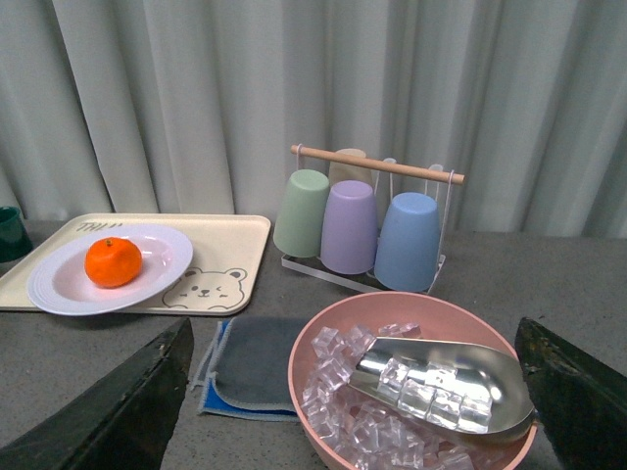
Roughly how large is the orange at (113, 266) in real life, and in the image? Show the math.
Physical span ≈ 7.4 cm
Opposite edges: (113, 237), (113, 288)
Apparent span = 288 − 237 = 51 px
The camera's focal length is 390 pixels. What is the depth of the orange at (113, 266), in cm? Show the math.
Distance from the camera = focal length × physical span / apparent span = 390 × 7.4 / 51 = 56.6 cm
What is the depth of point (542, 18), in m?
0.556
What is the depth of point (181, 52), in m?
0.576
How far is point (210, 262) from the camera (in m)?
0.632
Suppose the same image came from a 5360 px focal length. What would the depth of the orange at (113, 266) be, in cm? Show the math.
Distance from the camera = focal length × physical span / apparent span = 5360 × 7.4 / 51 = 777.7 cm
